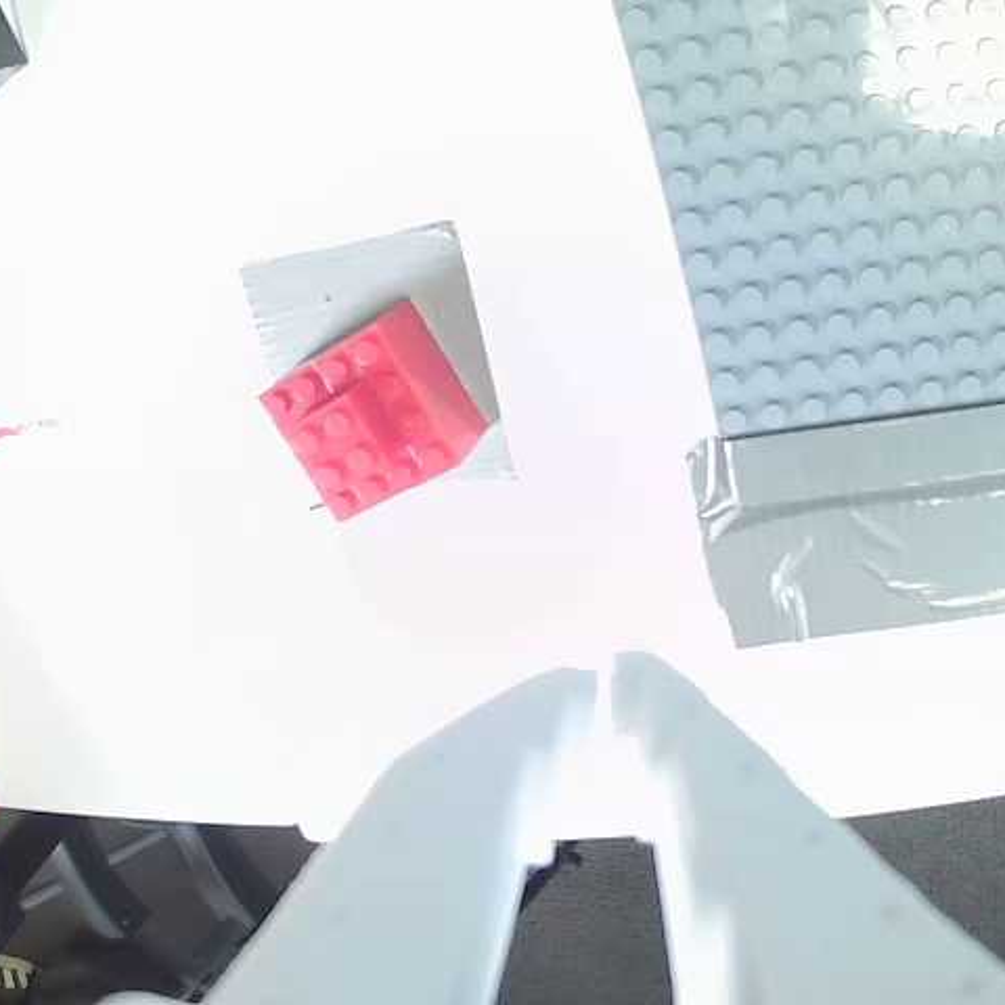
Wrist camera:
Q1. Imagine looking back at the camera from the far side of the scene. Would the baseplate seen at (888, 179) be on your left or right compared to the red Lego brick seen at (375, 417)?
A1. left

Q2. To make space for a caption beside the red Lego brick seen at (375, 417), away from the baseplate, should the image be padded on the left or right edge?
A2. left

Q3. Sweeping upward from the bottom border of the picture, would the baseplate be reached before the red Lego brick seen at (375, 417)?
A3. no

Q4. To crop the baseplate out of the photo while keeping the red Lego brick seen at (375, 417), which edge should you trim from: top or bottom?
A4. top

